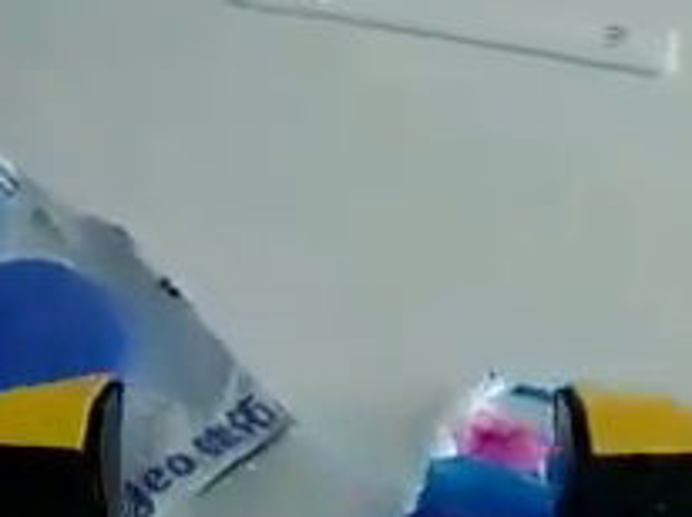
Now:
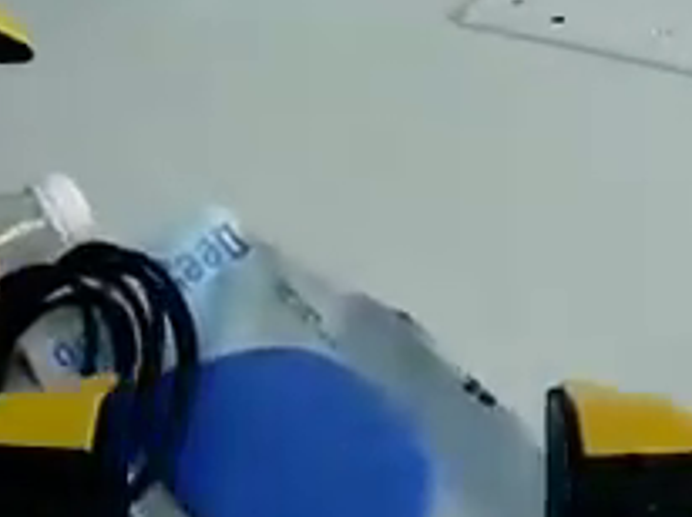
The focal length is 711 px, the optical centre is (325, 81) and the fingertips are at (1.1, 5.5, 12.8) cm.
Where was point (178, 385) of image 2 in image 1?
out of view
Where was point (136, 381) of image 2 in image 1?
out of view
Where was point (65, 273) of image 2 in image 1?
out of view
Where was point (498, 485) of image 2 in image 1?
[175, 356]
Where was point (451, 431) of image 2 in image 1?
[147, 315]
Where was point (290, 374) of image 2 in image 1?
[33, 277]
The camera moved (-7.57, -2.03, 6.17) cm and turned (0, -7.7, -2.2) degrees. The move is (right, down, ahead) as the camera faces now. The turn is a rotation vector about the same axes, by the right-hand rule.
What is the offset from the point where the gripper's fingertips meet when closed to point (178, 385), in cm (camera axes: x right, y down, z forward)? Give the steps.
Same point in image 1: out of view, so can't triangulate
Depth by eye ~ 21.2 cm
Right of the camera ~ -4.8 cm
Down from the camera ~ 9.9 cm
From the fingertips = (right, down, depth) - fingertips = (-4.8, 9.9, 21.2) - (1.1, 5.5, 12.8) = (-5.9, 4.4, 8.4) cm
Between the fingers? no
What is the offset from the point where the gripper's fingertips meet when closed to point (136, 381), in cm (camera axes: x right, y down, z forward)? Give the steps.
Same point in image 1: out of view, so can't triangulate
Depth by eye ~ 21.6 cm
Right of the camera ~ -6.3 cm
Down from the camera ~ 10.0 cm
From the fingertips = (right, down, depth) - fingertips = (-6.3, 10.0, 21.6) - (1.1, 5.5, 12.8) = (-7.4, 4.5, 8.8) cm
Between the fingers? no
